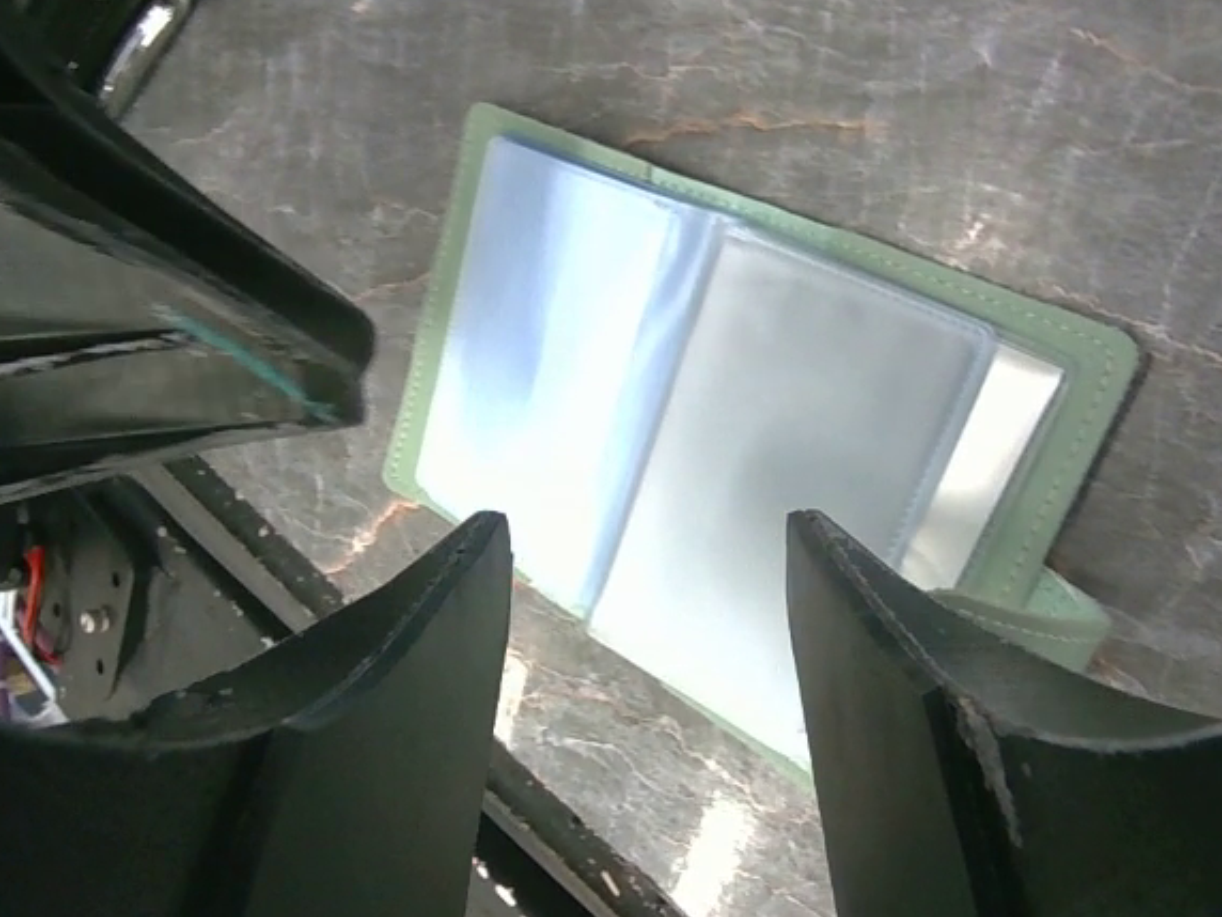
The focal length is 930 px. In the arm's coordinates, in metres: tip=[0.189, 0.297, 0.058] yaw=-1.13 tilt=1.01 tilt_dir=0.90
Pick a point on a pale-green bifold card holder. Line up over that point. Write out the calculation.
Pale-green bifold card holder: pixel (701, 368)
Spot straight below the gripper: (778, 505)
Gap right in the image ~ -0.015 m
Gap up in the image ~ 0.028 m
Image right, in the arm's axes = (cos(yaw), sin(yaw)) = (cos(-1.13), sin(-1.13)) = (0.427, -0.904)
Image up, in the arm's axes = (-sin(yaw), cos(yaw)) = (0.904, 0.427)
Move = gap right * image right + gap up * image up = -0.015 * (0.427, -0.904) + 0.028 * (0.904, 0.427) = (0.019, 0.026) m
New position = tip + move = (0.189, 0.297) + (0.019, 0.026) = (0.208, 0.323) m
Distance to move = sqrt(0.019**2 + 0.026**2) = 0.032 m
Lined up before the move (within 0.02 m)? 0.032 >= 0.02, so no
